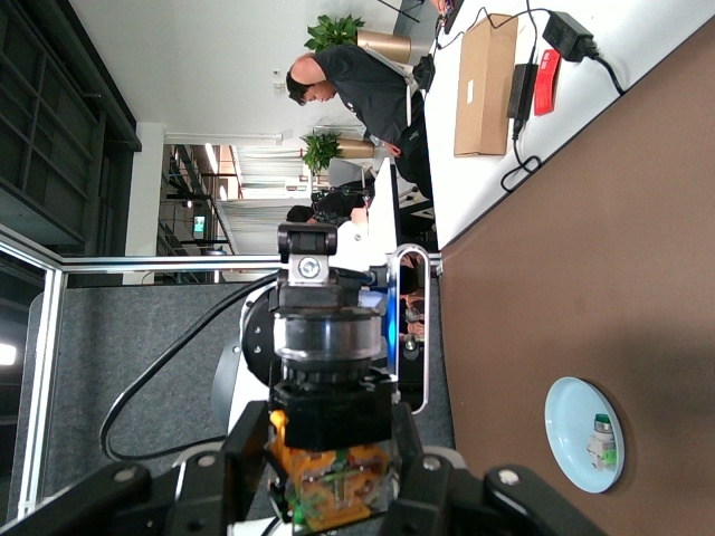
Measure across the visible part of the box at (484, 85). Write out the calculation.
True span ≈ 26.4 cm
Endpoints: (479, 153), (490, 26)
Apparent span = √((490 − 479)² + (153 − 26)²) = 127 px
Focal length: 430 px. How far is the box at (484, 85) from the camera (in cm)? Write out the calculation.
Depth = focal length × true span ÷ apparent span = 430 × 26.4 ÷ 127 = 89.4 cm
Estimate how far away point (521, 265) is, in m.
0.92
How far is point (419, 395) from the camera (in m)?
0.24
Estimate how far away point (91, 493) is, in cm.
10.2
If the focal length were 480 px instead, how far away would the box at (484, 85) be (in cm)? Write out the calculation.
Depth = focal length × true span ÷ apparent span = 480 × 26.4 ÷ 127 = 99.8 cm
